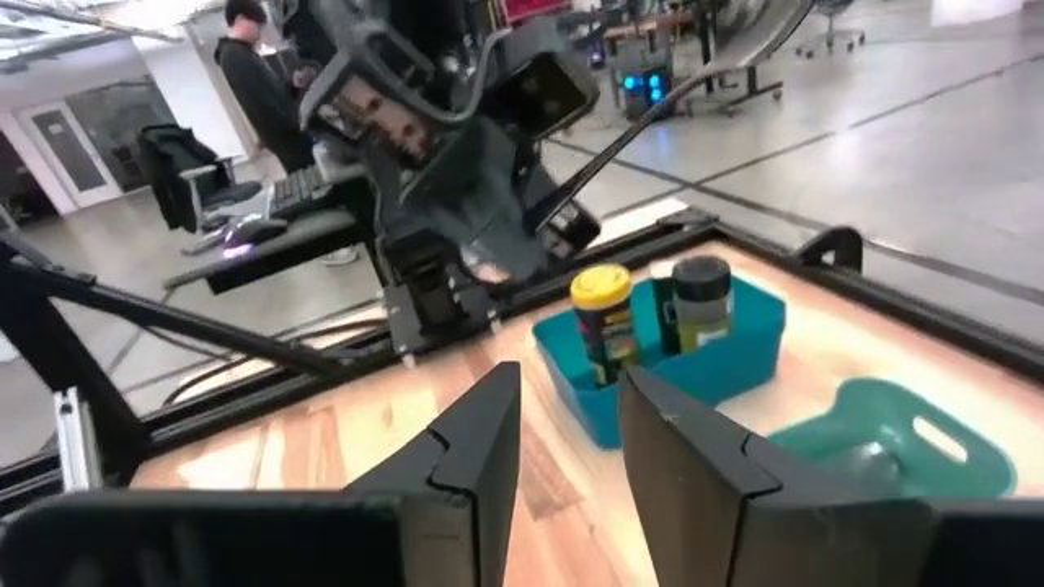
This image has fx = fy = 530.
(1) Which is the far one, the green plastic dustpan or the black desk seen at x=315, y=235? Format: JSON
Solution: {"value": "black desk"}
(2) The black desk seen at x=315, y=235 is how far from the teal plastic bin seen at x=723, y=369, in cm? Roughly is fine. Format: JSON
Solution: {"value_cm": 80}
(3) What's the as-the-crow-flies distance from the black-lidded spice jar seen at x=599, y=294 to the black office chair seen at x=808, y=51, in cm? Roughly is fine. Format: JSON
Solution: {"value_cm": 639}
